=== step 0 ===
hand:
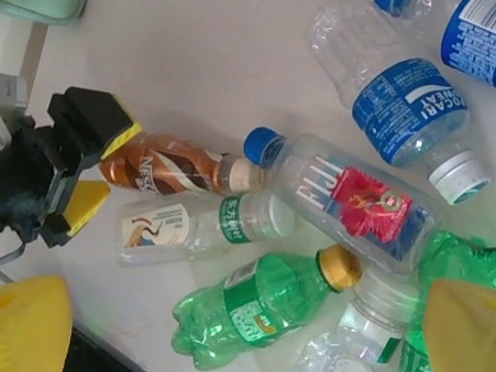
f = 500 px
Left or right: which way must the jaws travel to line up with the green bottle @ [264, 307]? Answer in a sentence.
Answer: For the green bottle @ [264, 307], it's right.
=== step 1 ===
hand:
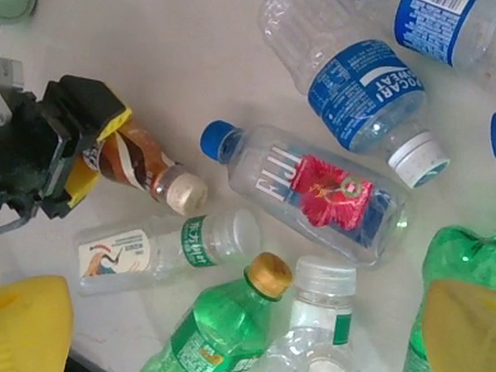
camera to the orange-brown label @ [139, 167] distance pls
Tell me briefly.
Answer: 414 millimeters.
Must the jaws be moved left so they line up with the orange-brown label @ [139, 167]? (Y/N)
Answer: Y
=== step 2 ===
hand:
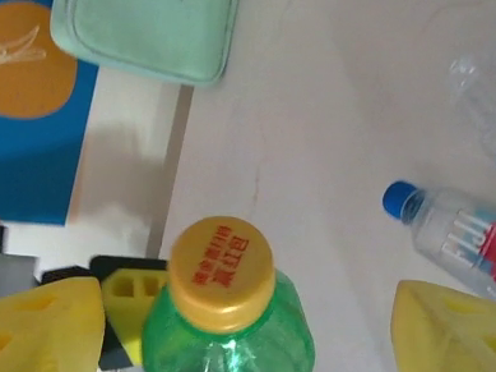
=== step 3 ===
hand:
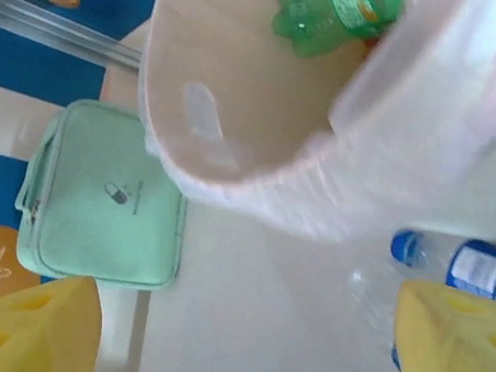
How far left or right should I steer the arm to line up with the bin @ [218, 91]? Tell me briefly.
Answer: Something like 20 millimeters to the left.
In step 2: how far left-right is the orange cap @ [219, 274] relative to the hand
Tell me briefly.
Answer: 8 millimeters to the left, roughly.
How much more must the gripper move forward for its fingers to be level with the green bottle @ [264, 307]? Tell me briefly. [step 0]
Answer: 185 millimeters more.
